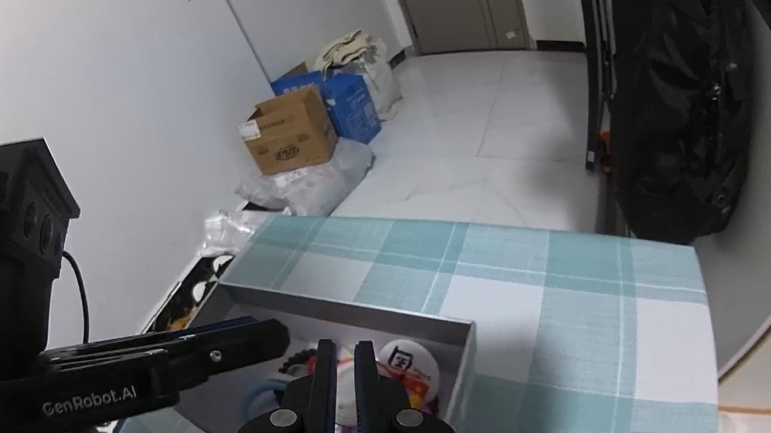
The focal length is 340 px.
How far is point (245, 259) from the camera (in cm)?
34.9
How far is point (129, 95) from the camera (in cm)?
74.4
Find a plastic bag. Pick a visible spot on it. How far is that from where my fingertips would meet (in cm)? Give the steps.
Where the fingertips would meet: pixel (346, 356), depth ≈ 12.9 cm
Plastic bag: pixel (308, 190), depth ≈ 101.4 cm
Ahead = object depth - fingertip depth = 101.4 - 12.9 = 88.5 cm
Right of the fingertips ≈ -10.6 cm
Down from the fingertips ≈ -25.9 cm
Distance = √(ahead² + right² + down²) = √(88.5² + (-10.6)² + (-25.9)²) = 92.8 cm
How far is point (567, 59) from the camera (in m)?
1.397
